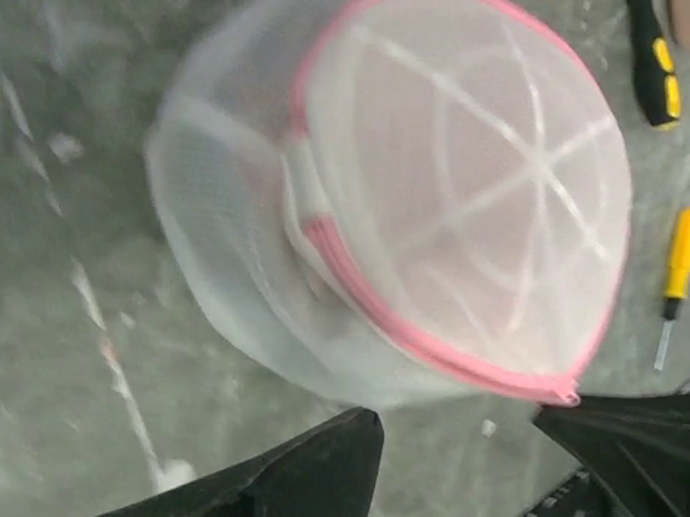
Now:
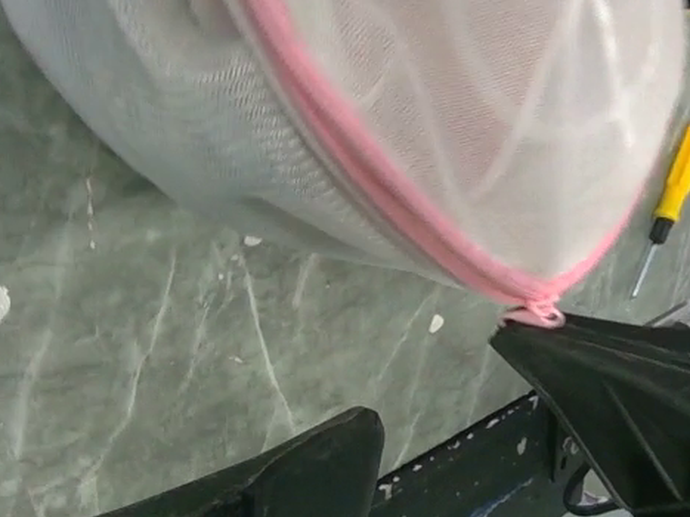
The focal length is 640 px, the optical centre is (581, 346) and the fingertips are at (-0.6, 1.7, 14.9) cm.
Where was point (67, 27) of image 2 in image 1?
[220, 291]
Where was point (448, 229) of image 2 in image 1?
[479, 365]
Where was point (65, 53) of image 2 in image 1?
[218, 305]
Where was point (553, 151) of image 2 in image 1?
[550, 288]
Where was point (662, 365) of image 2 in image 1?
[652, 422]
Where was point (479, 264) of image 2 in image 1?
[506, 380]
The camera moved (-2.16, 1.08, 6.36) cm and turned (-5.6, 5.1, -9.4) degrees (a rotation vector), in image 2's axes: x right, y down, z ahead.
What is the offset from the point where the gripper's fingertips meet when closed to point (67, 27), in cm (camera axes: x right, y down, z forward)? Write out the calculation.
In image 1: (220, 291)
Lens distortion: small
With the camera's turn undone = (220, 291) rotated by (5.6, -5.1, 9.4) degrees = (154, 154)
Disparity in y = 154 - 27 = 127 px
Pixels from centre = 154 - 346 = -192 px
Depth = (focal length * move down - pixels from centre * move ahead) / disparity = (640 * 1.08 - (-192) * 6.36) / 127 = (691.2 - (-1221.12)) / 127 = 1912.32 / 127 = 15.1 cm
Right of the camera ~ -12.3 cm
Down from the camera ~ -7.7 cm
From the fingertips = (right, down, depth) - fingertips = (-12.3, -7.7, 15.1) - (-0.6, 1.7, 14.9) = (-11.7, -9.4, 0.2) cm
Between the fingers? no
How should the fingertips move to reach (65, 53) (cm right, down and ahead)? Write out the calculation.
In image 1: (218, 305)
Lens distortion: small
With the camera's turn undone = (218, 305) rotated by (5.6, -5.1, 9.4) degrees = (150, 169)
Disparity in y = 169 - 53 = 116 px
Pixels from centre = 169 - 346 = -177 px
Depth = (focal length * move down - pixels from centre * move ahead) / disparity = (640 * 1.08 - (-177) * 6.36) / 116 = (691.2 - (-1125.72)) / 116 = 1816.92 / 116 = 15.7 cm
Right of the camera ~ -12.9 cm
Down from the camera ~ -7.3 cm
From the fingertips = (right, down, depth) - fingertips = (-12.9, -7.3, 15.7) - (-0.6, 1.7, 14.9) = (-12.3, -9.0, 0.8) cm
Between the fingers? no
